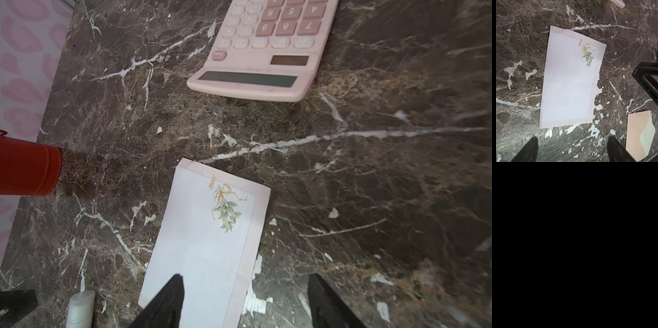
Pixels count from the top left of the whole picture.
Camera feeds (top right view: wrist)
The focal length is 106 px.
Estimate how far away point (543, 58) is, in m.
0.181
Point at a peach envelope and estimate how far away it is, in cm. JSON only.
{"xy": [636, 134], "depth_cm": 34.0}
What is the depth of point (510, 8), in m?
0.152
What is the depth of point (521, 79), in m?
0.166
